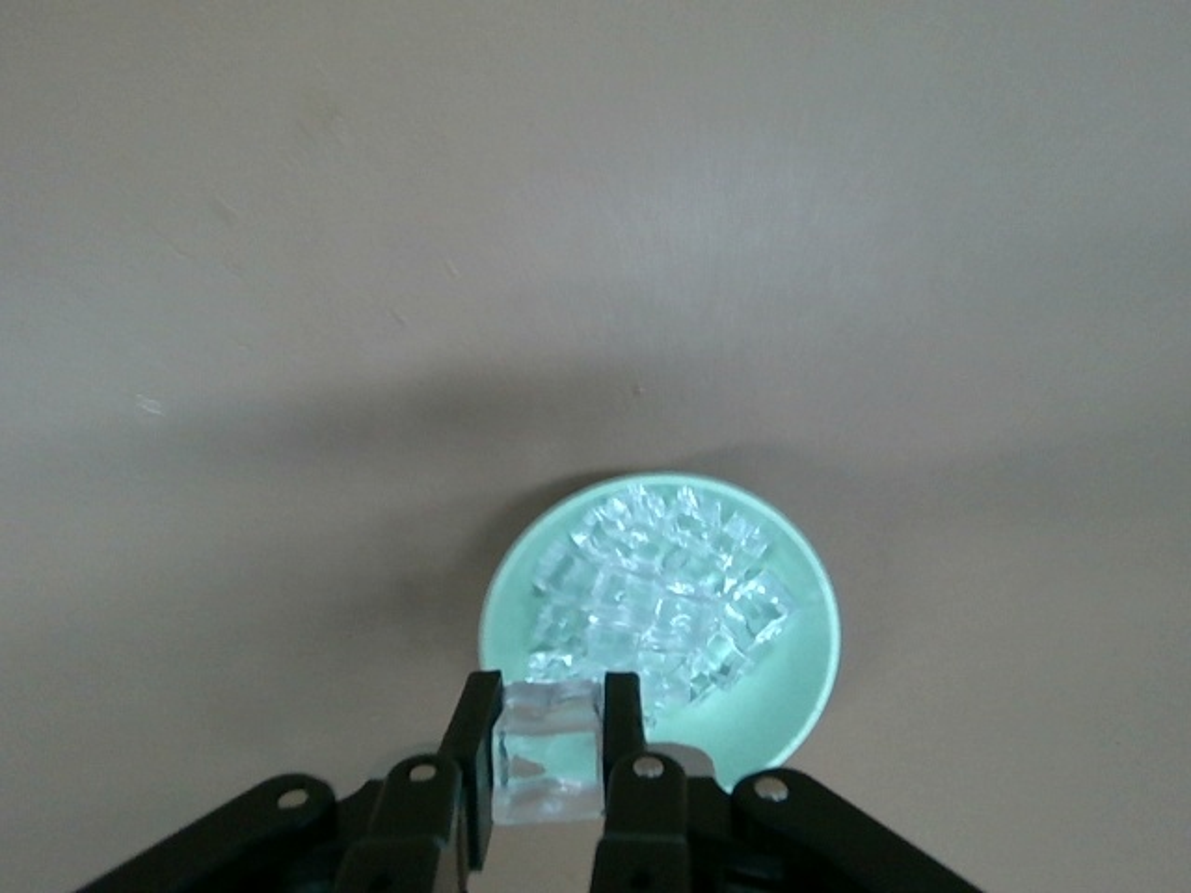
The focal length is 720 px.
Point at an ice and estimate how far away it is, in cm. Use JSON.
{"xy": [548, 726], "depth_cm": 14.4}
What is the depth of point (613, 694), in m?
0.145
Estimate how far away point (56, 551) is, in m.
0.315
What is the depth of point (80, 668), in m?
0.325
